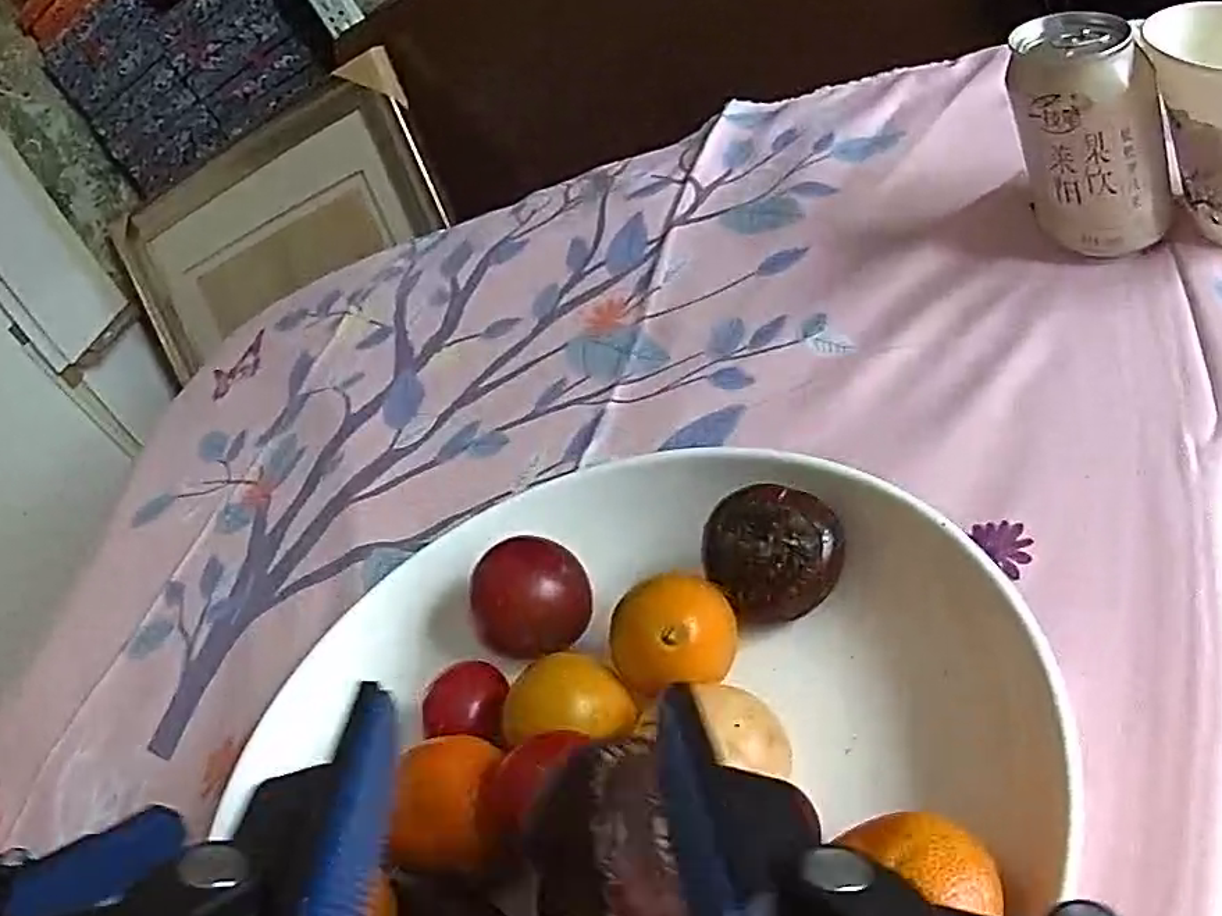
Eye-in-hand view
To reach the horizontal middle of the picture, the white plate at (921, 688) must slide left.
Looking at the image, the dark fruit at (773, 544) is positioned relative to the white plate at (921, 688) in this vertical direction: up.
